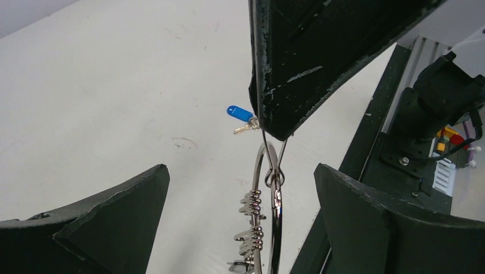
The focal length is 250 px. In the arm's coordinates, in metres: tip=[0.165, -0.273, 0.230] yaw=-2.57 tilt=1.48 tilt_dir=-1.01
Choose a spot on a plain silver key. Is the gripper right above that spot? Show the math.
Plain silver key: pixel (241, 128)
Spot straight below the gripper: (243, 170)
Offset right in the image ~ 0.006 m
Offset up in the image ~ 0.179 m
Image right, in the arm's axes = (cos(yaw), sin(yaw)) = (cos(-2.57), sin(-2.57)) = (-0.841, -0.541)
Image up, in the arm's axes = (-sin(yaw), cos(yaw)) = (0.541, -0.841)
Move = offset right * image right + offset up * image up = 0.006 * (-0.841, -0.541) + 0.179 * (0.541, -0.841) = (0.092, -0.154) m
Target = tip + move = (0.165, -0.273) + (0.092, -0.154) = (0.257, -0.427) m
Distance to move = sqrt(0.092**2 + (-0.154)**2) = 0.179 m
Lined up (within 0.02 m)? 0.179 >= 0.02, so no
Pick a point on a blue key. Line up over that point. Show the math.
Blue key: pixel (239, 113)
Spot straight below the gripper: (243, 170)
Offset right in the image ~ 0.003 m
Offset up in the image ~ 0.211 m
Image right, in the arm's axes = (cos(yaw), sin(yaw)) = (cos(-2.57), sin(-2.57)) = (-0.841, -0.541)
Image up, in the arm's axes = (-sin(yaw), cos(yaw)) = (0.541, -0.841)
Move = offset right * image right + offset up * image up = 0.003 * (-0.841, -0.541) + 0.211 * (0.541, -0.841) = (0.112, -0.179) m
Target = tip + move = (0.165, -0.273) + (0.112, -0.179) = (0.277, -0.452) m
Distance to move = sqrt(0.112**2 + (-0.179)**2) = 0.211 m
Lined up to begin with (within 0.02 m)? 0.211 >= 0.02, so no
